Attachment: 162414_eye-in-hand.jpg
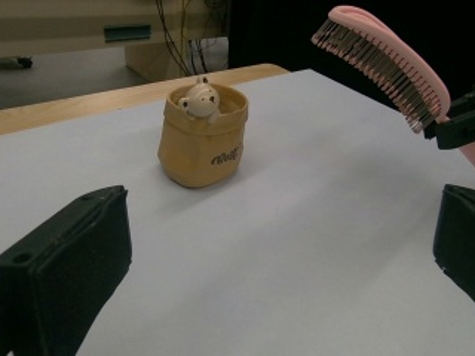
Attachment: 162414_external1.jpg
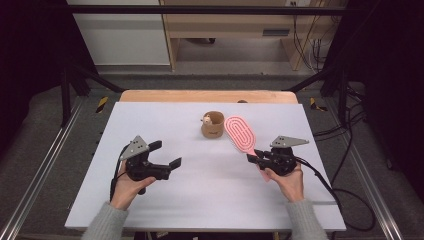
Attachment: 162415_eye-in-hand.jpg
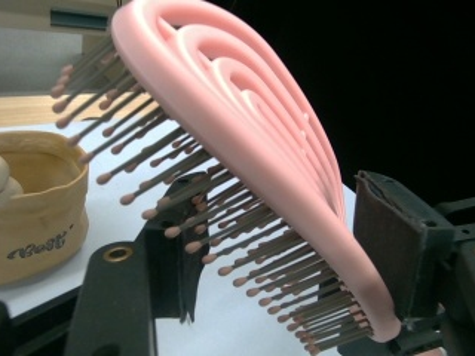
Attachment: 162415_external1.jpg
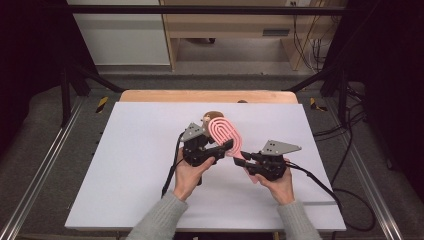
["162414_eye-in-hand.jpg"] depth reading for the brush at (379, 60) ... 9.1 in.
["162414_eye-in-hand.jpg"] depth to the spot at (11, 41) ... 46.7 in.
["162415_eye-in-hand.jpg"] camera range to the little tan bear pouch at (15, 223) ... 7.5 in.
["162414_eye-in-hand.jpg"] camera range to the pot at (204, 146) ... 11.3 in.
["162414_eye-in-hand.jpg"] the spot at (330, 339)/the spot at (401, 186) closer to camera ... The spot at (330, 339).
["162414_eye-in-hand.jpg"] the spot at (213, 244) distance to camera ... 10.5 in.
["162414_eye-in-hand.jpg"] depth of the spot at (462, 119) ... 9.7 in.
